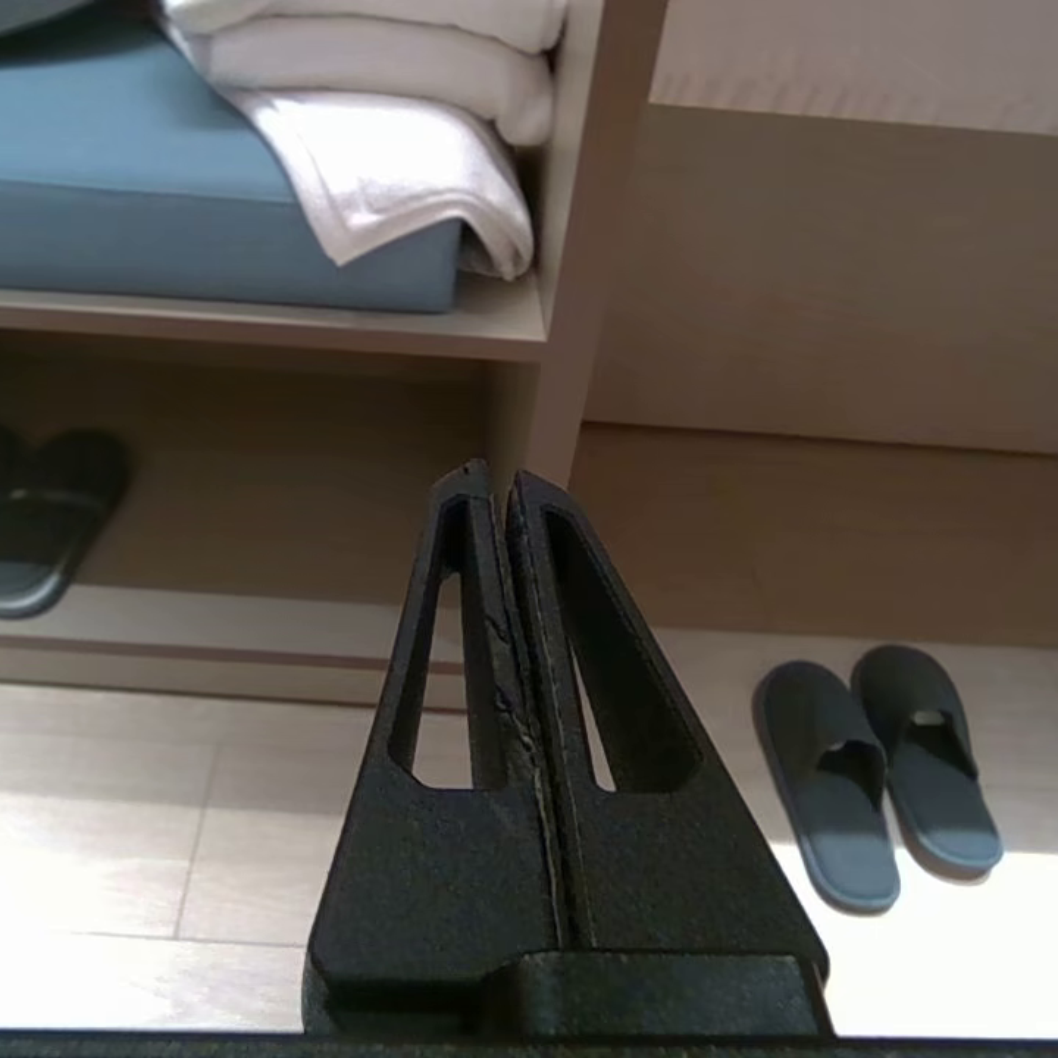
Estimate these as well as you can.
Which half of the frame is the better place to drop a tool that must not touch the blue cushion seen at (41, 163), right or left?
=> right
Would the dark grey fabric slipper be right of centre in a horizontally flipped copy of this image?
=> no
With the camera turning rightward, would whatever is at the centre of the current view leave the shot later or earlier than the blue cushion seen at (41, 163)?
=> later
